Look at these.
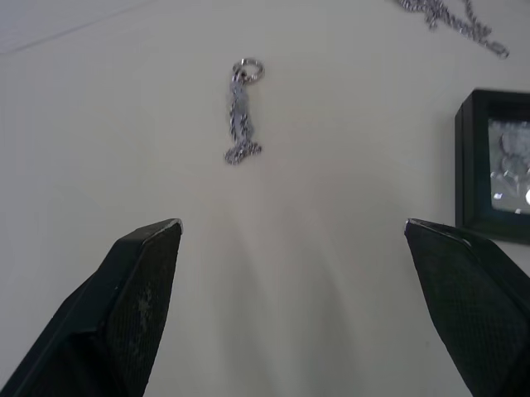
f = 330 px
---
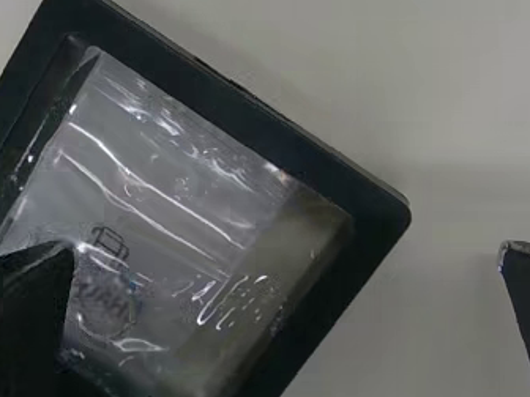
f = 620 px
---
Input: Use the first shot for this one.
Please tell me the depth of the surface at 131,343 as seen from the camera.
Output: Approximately 63mm.
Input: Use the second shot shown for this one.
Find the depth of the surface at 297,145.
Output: The camera is 97mm from the surface at 297,145.
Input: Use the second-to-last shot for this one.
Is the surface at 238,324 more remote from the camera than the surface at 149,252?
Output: yes
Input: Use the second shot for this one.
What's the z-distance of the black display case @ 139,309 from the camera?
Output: Approximately 110mm.
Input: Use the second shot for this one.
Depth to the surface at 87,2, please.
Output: 94mm.
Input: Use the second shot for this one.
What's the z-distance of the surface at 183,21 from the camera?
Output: Roughly 108mm.
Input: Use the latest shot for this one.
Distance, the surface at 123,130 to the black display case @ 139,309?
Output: Approximately 32mm.
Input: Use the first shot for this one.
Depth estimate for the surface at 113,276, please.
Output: The depth is 63mm.
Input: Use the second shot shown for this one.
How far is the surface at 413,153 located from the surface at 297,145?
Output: Straight line: 24mm.
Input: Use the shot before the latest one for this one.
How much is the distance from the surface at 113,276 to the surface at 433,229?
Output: Roughly 77mm.
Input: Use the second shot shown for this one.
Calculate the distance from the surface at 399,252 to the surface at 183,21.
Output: About 55mm apart.
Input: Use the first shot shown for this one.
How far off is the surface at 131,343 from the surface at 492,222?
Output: I'd say 143mm.
